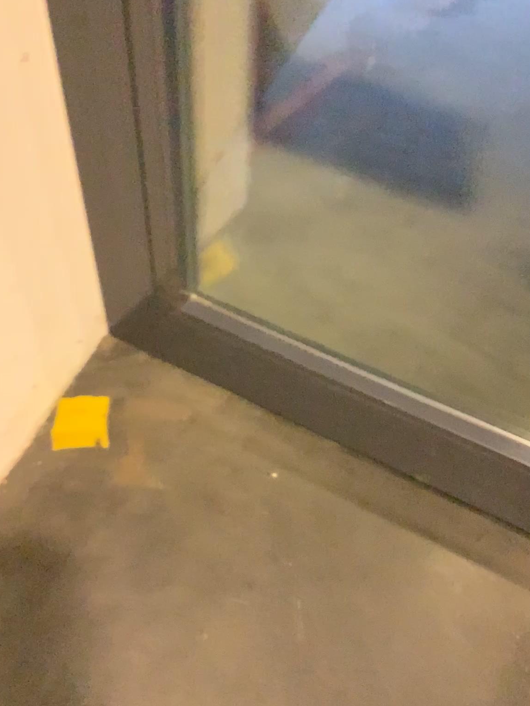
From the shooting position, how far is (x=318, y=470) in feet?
4.81

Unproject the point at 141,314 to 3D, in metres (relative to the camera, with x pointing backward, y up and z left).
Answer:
(-1.55, 0.08, 0.26)

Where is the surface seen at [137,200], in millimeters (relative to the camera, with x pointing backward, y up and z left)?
(-1293, 264, 220)

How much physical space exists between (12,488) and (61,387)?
0.74 feet

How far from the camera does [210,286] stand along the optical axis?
1.77 meters

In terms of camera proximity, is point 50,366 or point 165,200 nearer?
point 165,200

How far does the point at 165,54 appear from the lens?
1.06 meters

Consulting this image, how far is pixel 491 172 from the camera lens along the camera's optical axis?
2.10 m

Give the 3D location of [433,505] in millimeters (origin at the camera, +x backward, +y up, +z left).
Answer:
(-1426, -292, -321)

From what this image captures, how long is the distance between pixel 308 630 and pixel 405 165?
1337mm

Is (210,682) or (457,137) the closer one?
(210,682)

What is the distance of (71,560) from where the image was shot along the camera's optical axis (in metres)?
1.32

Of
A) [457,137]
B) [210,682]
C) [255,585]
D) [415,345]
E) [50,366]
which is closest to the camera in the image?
[210,682]

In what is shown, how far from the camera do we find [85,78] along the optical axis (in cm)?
115

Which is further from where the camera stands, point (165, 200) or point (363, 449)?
point (363, 449)

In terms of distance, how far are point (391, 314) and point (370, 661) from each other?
80 centimetres

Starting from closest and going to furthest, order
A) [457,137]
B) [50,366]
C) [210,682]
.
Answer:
[210,682], [50,366], [457,137]

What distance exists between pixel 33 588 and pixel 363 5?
220cm

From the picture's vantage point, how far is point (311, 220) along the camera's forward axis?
194cm

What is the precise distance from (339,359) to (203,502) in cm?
37

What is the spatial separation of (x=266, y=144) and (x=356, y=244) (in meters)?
0.45

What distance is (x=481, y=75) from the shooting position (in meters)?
2.41

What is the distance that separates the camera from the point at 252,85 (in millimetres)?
1849
